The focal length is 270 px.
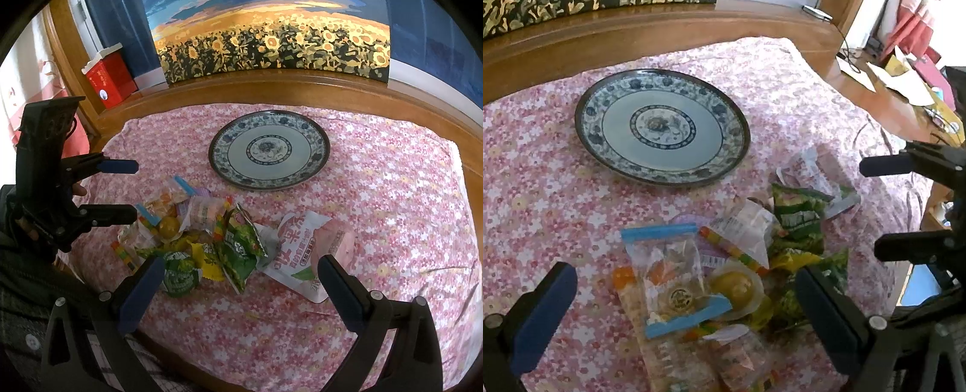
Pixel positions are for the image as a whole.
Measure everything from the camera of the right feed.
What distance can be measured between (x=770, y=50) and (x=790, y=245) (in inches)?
14.90

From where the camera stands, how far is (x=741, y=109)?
31.3 cm

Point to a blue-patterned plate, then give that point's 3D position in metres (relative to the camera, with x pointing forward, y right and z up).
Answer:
(585,128), at (0.211, -0.126, 0.063)

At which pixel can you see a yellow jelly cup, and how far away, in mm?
(736, 285), 160 mm

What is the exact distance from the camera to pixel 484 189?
150 millimetres

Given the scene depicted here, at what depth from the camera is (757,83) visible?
371 mm

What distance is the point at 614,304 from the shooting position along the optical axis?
148mm

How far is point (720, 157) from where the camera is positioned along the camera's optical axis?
0.25 meters

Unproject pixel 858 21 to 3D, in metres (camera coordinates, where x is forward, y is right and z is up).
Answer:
(0.842, 0.618, 0.731)

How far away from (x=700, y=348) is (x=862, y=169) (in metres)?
0.20

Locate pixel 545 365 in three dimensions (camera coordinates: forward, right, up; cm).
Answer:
(10.8, -10.4, -10.6)

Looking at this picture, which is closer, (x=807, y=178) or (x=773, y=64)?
(x=807, y=178)

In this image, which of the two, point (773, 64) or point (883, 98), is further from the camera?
point (883, 98)

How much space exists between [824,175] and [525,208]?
26.6 cm

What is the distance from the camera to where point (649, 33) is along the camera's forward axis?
0.895 feet

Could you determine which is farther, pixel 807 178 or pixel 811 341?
pixel 807 178

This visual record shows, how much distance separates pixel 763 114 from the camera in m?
0.32

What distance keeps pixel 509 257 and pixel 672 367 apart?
5.27 inches

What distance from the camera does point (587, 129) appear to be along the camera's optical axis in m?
0.21
